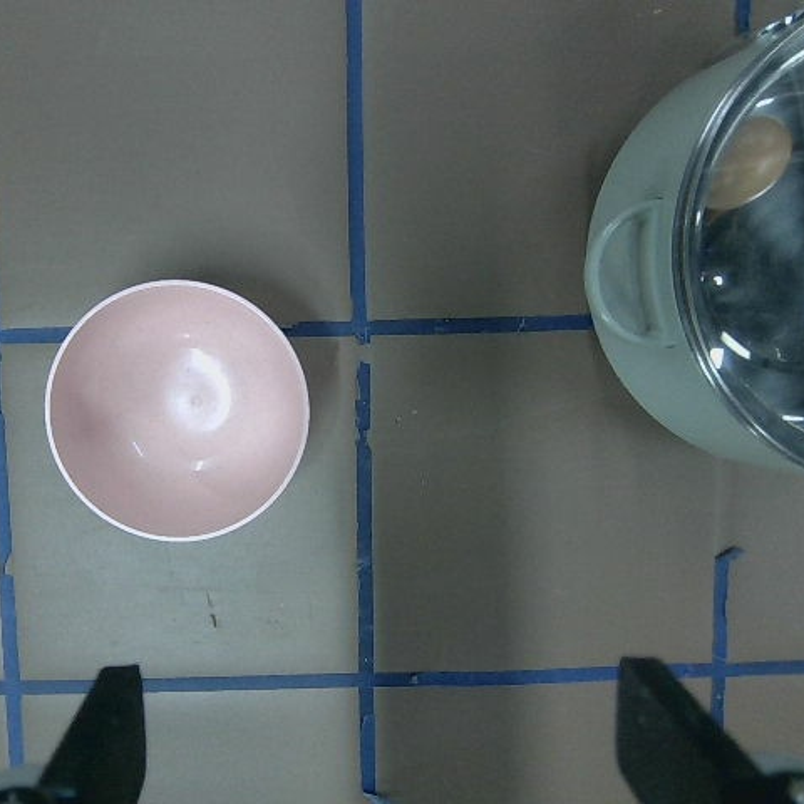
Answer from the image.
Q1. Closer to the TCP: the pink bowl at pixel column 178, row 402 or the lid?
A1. Go with the pink bowl.

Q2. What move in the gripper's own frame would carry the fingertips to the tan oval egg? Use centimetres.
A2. Should be 22.6 centimetres right, 16.1 centimetres up and 28.5 centimetres forward.

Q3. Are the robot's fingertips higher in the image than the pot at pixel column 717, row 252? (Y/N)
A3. N.

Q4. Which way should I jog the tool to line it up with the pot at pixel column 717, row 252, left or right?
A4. Going by the photo, right.

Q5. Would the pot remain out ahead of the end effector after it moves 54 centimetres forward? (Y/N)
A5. N

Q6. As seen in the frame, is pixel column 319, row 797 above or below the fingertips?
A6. Pixel column 319, row 797 appears below the fingertips in the frame.

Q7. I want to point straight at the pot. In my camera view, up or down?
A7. Nudge it up.

